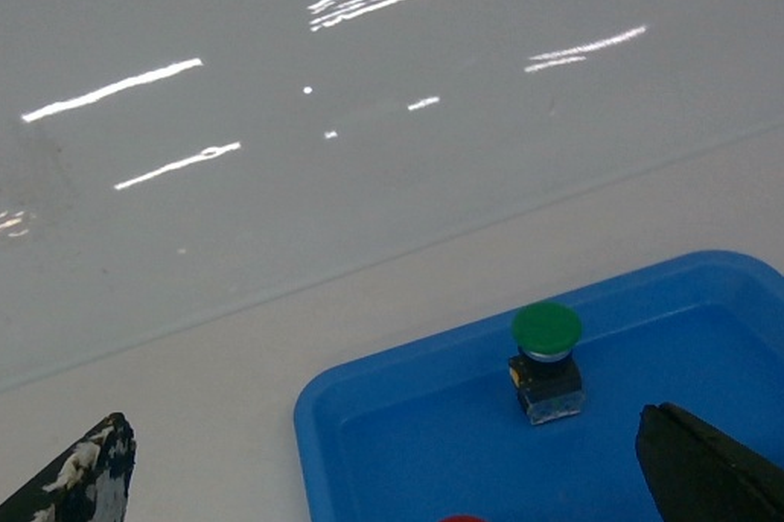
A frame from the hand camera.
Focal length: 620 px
You point straight at the shallow blue tray after moving 1.9 inches to the right and 8.3 inches down.
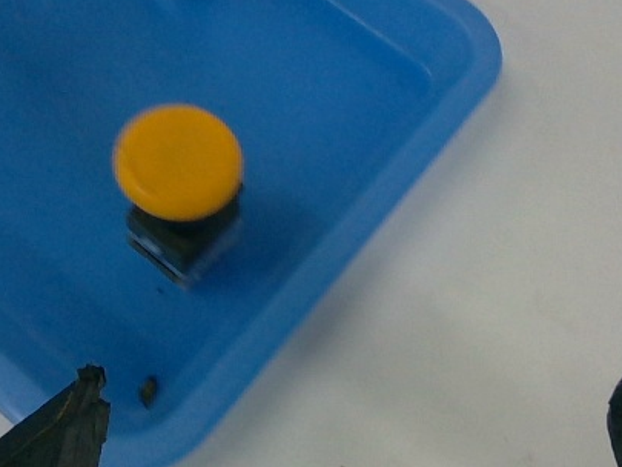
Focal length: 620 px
You point straight at the yellow button after moving 1.9 inches to the left and 0.1 inches up.
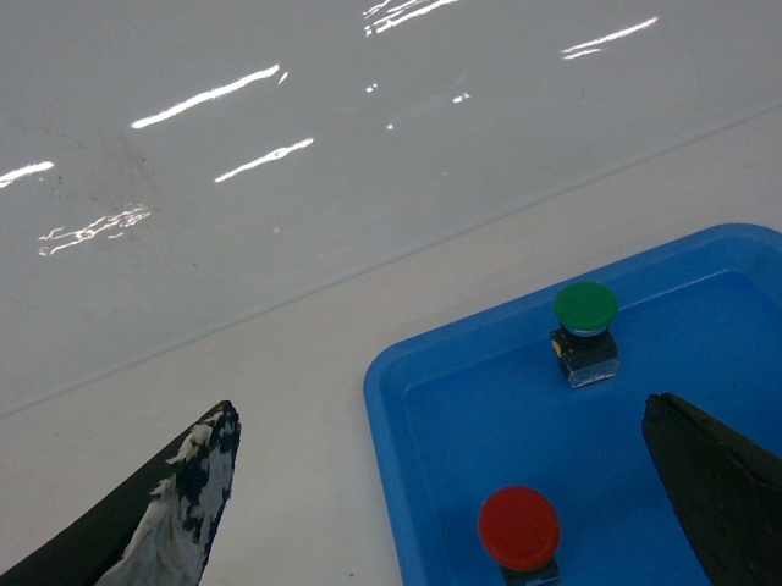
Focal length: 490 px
You point straight at the red button after moving 1.9 inches to the right and 5.3 inches down.
